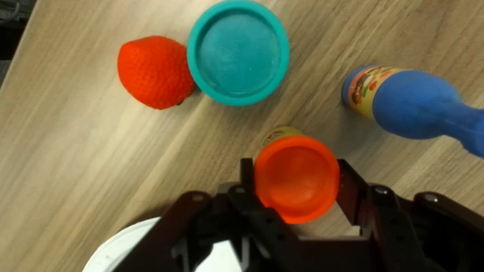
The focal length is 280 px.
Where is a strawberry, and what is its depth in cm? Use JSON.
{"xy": [155, 71], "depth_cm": 15.1}
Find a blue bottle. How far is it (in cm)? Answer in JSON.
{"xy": [412, 104], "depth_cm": 12.0}
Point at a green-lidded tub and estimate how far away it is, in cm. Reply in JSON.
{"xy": [238, 53], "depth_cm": 13.9}
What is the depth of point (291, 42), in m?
0.185
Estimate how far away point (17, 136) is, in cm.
21.1
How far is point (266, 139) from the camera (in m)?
0.197
